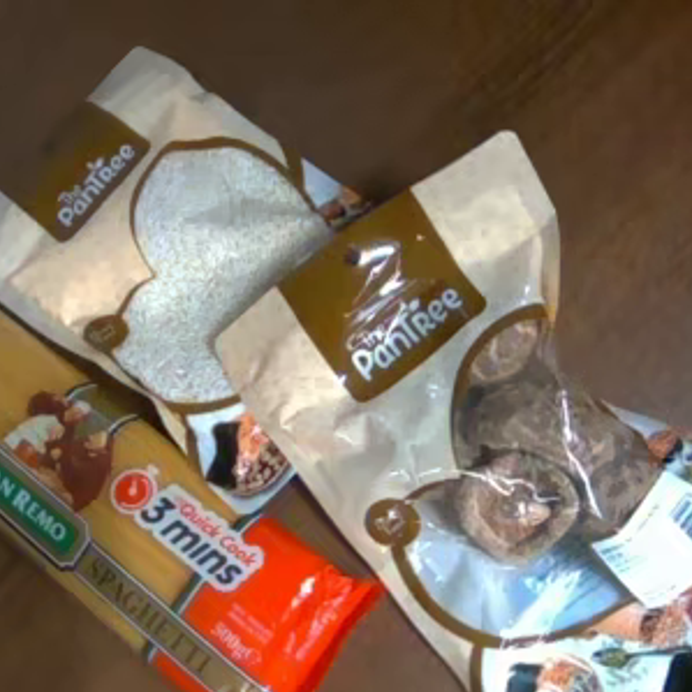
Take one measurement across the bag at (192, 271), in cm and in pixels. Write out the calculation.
Physical size ~ 14.1 cm
Edges: (106, 370), (292, 158)
Size in pixels = sqrt((292 - 106)**2 + (370 - 158)**2) = 282 px
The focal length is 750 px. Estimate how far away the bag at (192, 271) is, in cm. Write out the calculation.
Distance = focal length * physical size / size in pixels = 750 * 14.1 / 282 = 37.5 cm
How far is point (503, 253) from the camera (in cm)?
31.6
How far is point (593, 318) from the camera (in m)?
0.342
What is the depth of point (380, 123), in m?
0.381
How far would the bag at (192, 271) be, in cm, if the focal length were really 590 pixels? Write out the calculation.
Distance = focal length * physical size / size in pixels = 590 * 14.1 / 282 = 29.5 cm
